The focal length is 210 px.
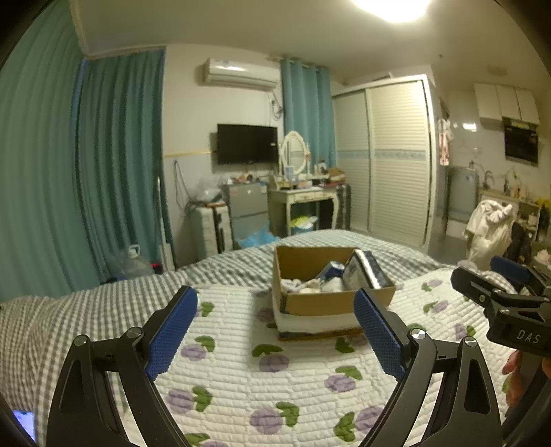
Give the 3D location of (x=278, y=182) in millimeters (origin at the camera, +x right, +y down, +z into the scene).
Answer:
(63, -539, 2290)

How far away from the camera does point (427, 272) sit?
1.632 ft

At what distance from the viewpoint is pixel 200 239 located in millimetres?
1852

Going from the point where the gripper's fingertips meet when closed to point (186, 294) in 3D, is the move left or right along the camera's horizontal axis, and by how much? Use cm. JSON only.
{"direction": "left", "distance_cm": 4.5}

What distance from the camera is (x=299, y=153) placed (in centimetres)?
251.0

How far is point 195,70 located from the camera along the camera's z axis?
1694 millimetres

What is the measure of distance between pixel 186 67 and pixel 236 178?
141.8 centimetres

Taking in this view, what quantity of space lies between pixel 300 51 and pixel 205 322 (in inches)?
117.97

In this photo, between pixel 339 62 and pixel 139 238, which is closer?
pixel 139 238

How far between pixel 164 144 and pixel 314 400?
2.196 meters

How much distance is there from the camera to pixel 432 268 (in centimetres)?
50.6

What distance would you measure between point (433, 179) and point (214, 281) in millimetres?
2308

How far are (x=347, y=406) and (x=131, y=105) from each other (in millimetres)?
2455

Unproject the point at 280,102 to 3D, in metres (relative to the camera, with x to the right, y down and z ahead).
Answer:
(0.089, -1.601, 2.300)

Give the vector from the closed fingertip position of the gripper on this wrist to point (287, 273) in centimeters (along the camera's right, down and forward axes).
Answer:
(3.3, 6.4, 36.2)

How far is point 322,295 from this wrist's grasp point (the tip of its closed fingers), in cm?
20.6

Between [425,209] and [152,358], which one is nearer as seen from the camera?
[152,358]

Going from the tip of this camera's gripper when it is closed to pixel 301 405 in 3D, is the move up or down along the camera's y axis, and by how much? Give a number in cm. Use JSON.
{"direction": "down", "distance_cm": 21.1}

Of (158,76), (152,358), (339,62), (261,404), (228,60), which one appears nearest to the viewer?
(152,358)

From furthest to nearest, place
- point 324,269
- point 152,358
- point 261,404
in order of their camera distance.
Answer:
point 324,269, point 261,404, point 152,358

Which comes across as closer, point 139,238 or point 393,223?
point 139,238

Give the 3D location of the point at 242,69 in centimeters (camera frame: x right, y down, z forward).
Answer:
(-32.9, -175.5, 180.1)

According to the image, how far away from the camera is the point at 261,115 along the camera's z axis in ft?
7.279

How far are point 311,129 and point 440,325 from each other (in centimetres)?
272.1

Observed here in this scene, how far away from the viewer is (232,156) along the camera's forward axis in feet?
6.892

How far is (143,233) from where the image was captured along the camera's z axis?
1.864 metres

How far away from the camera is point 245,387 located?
25.7cm
